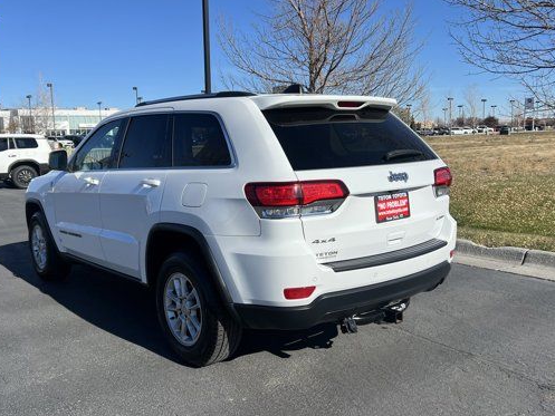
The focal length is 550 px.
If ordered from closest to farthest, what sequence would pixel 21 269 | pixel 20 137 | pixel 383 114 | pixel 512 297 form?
pixel 383 114
pixel 512 297
pixel 21 269
pixel 20 137

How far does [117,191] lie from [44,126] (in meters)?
70.4

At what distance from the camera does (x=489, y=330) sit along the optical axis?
4475 millimetres

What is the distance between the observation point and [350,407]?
3246 mm

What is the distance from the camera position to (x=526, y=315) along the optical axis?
15.9 feet

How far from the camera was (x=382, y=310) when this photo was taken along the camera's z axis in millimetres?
3677

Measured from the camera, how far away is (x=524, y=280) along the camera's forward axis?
5.88 m

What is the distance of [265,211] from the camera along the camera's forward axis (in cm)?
319

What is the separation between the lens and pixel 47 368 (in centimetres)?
383

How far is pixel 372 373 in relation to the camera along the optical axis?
3691mm

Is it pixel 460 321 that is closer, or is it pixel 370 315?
pixel 370 315

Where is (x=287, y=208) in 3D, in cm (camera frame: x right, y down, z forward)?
(6, 0, 316)

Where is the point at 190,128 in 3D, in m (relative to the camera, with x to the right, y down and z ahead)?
(-0.62, -0.57, 3.93)

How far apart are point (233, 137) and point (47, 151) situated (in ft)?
55.4

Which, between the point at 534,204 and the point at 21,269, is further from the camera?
the point at 534,204

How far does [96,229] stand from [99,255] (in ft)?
0.78

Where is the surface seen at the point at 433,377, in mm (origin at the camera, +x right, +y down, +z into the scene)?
(1011, 1100, 3630)

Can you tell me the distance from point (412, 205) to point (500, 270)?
10.1 feet

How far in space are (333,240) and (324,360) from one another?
1.08 m

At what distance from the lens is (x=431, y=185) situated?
3919mm

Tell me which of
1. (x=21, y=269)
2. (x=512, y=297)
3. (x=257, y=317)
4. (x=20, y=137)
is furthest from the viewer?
(x=20, y=137)

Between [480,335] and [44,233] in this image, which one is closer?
[480,335]

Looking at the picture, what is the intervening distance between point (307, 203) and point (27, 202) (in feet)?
14.4
